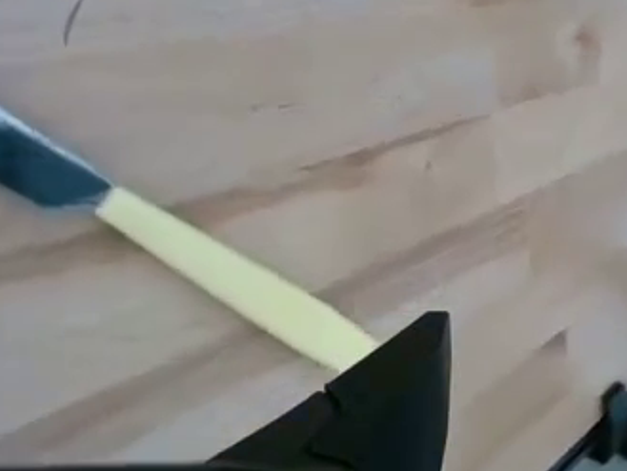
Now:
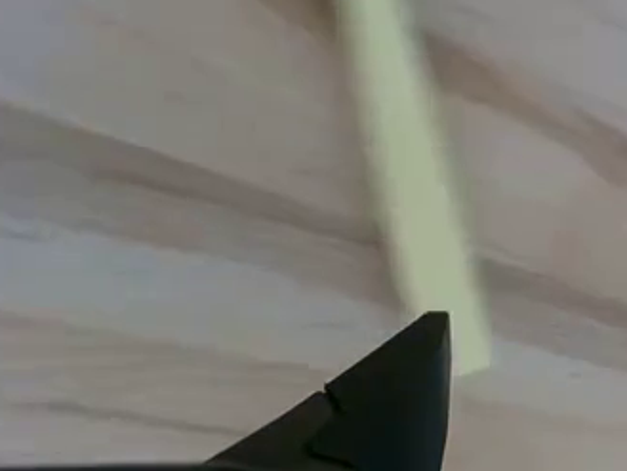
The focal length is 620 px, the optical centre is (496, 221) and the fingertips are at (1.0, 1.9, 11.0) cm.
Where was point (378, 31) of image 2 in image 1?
[157, 227]
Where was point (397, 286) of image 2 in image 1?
[289, 345]
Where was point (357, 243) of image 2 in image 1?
[246, 341]
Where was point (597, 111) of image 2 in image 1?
[314, 158]
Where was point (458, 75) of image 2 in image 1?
[213, 212]
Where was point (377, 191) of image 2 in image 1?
[232, 305]
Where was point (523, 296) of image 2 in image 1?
[364, 289]
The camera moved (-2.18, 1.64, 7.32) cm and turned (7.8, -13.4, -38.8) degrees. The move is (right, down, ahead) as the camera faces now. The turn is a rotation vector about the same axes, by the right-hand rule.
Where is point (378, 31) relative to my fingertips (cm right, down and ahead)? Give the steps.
Same point in image 1: (157, 227)
Lens distortion: small
With the camera's turn undone = (157, 227) rotated by (-7.8, 13.4, 38.8) degrees = (356, 152)
Disparity in y = 152 − 31 = 121 px
Pixels from centre = 152 − 221 = -69 px
Depth = (focal length × move down − pixels from centre × move ahead) ÷ disparity = (620 × 1.64 − (-69) × 7.32) ÷ 121 = (1016.8 − (-505.08)) ÷ 121 = 1521.88 ÷ 121 = 12.6 cm
Right of the camera = (x − centre x) × depth ÷ focal length = (378 − 496) × 12.6 ÷ 620 = -2.4 cm
Down from the camera = (y − centre y) × depth ÷ focal length = (31 − 221) × 12.6 ÷ 620 = -3.9 cm
Offset = (right, down, depth) − fingertips = (-2.4, -3.9, 12.6) − (1.0, 1.9, 11.0) = (-3.4, -5.8, 1.6) cm
Would closing now pinch that exact spot? no
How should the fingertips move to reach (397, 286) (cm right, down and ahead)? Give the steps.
Same point in image 1: (289, 345)
Lens distortion: small
With the camera's turn undone = (289, 345) rotated by (-7.8, 13.4, 38.8) degrees = (371, 312)
Disparity in x = 371 − 397 = -26 px
Pixels from centre = 371 − 496 = -125 px
Depth = (focal length × move right − pixels from centre × move ahead) ÷ disparity = (620 × (-2.18) − (-125) × 7.32) ÷ (-26) = (-1351.6 − (-915)) ÷ (-26) = -436.6 ÷ (-26) = 16.8 cm
Right of the camera = (x − centre x) × depth ÷ focal length = (397 − 496) × 16.8 ÷ 620 = -2.7 cm
Down from the camera = (y − centre y) × depth ÷ focal length = (286 − 221) × 16.8 ÷ 620 = 1.8 cm
Offset = (right, down, depth) − fingertips = (-2.7, 1.8, 16.8) − (1.0, 1.9, 11.0) = (-3.7, -0.1, 5.8) cm
Would closing now pinch that exact spot? no
